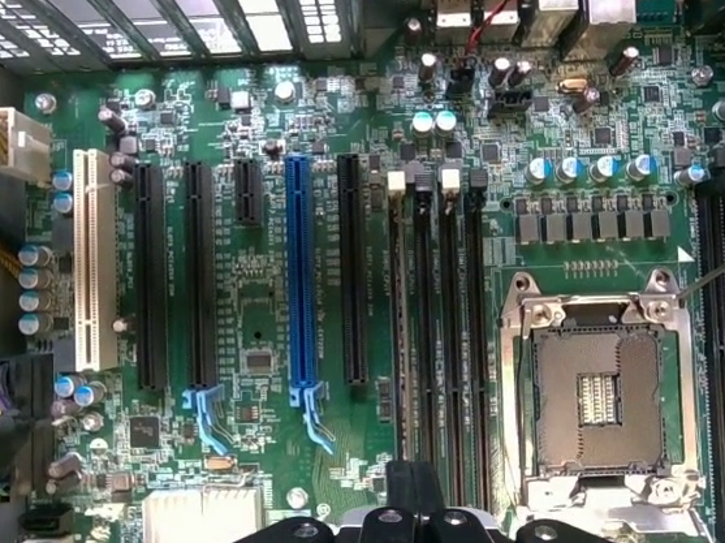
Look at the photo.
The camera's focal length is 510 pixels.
<question>At what distance from the camera does the motherboard at pixel [267, 344] appear? I need it in centimetres. A rough figure will do.</question>
<answer>I'd say 21 cm.</answer>
<question>distance from camera to the spot at [26, 374]? I need it in centimetres. A rough figure will do.</question>
<answer>Close to 19 cm.</answer>
<question>At what distance from the camera does the spot at [474, 145] appear? I need it in centimetres. A rough figure will do.</question>
<answer>It's about 21 cm away.</answer>
<question>What's the camera's distance to the spot at [315, 478]? I need it in centimetres. A rough figure will do.</question>
<answer>Estimated at 20 cm.</answer>
<question>Looking at this photo, what's the depth of the spot at [483, 207]? I need it in centimetres. A rough figure will do.</question>
<answer>20 cm.</answer>
<question>Depth reading at the spot at [152, 492]? I need it in centimetres. A rough figure will do.</question>
<answer>About 20 cm.</answer>
<question>How far into the scene is the spot at [693, 341], counting from the camera? I need it in centimetres. A rough figure will do.</question>
<answer>Close to 20 cm.</answer>
